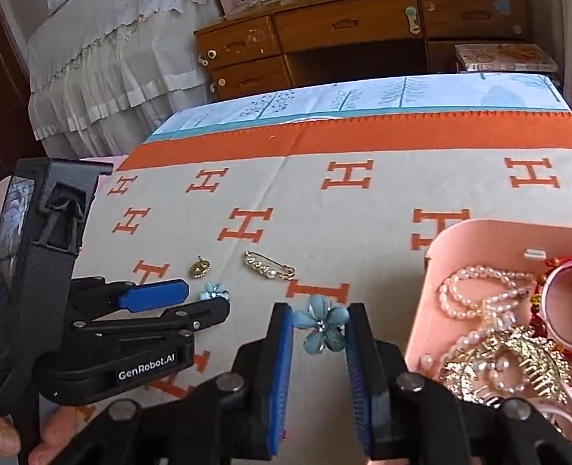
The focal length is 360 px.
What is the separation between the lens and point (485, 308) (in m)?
0.18

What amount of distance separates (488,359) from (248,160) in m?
0.33

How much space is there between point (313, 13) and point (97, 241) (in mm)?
980

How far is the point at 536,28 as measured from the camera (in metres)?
0.72

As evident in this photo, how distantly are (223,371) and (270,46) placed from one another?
1.18 m

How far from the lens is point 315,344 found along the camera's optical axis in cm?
13.0

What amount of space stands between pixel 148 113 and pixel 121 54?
30.8cm

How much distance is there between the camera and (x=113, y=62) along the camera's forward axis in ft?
4.38

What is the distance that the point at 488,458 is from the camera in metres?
0.06

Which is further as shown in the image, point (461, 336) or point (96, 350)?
point (461, 336)

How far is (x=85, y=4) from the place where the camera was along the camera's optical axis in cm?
136.6

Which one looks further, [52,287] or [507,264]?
[507,264]

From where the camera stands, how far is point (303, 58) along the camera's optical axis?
47.11 inches

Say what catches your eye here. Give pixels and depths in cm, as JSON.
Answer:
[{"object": "wooden desk", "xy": [363, 24], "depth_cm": 95.5}]

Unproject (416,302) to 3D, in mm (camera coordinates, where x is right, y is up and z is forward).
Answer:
(83, -46, 215)

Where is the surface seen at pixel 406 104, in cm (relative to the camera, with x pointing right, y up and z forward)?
(14.8, 15.9, 40.5)

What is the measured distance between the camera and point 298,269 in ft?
0.88

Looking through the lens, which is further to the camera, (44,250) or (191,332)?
(191,332)
